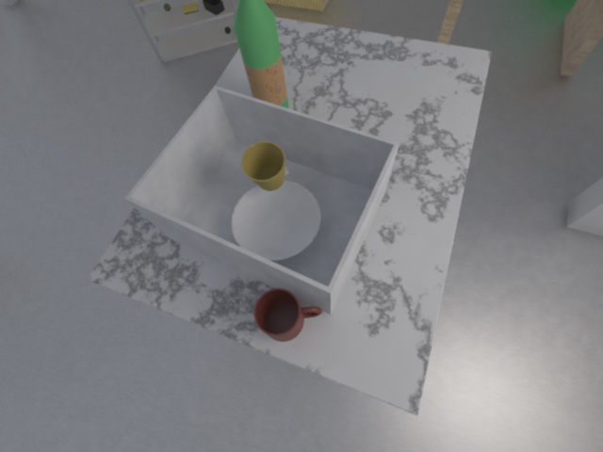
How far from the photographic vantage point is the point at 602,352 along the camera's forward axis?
1247mm

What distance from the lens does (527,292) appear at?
136.5 cm

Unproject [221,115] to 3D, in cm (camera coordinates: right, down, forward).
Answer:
(-17.9, -24.9, 73.3)

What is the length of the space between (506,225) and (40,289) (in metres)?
2.211

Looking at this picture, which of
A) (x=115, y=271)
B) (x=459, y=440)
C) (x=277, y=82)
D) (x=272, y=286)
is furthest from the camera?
(x=459, y=440)

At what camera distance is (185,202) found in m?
0.731

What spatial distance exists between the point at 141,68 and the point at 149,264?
201.5cm

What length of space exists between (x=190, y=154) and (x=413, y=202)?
0.491 m

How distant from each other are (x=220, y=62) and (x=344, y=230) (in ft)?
6.295

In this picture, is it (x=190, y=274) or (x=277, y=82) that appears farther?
(x=277, y=82)

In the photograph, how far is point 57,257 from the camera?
5.304 ft

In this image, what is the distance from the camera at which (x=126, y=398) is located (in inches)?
51.66

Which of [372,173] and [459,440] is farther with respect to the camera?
[459,440]

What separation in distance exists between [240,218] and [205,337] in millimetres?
891

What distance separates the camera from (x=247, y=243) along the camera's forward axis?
2.226 ft

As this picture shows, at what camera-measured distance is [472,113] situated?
0.813 m

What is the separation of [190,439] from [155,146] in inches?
58.43

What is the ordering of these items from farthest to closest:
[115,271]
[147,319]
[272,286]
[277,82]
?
[147,319], [277,82], [115,271], [272,286]

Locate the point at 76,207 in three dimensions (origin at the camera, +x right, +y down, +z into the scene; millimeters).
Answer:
(-1200, -98, 1738)

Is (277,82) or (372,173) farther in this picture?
(277,82)

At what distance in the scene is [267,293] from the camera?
571 mm

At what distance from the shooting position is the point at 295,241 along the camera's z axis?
69.1 centimetres

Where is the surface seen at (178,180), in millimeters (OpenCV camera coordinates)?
(-257, -96, 681)
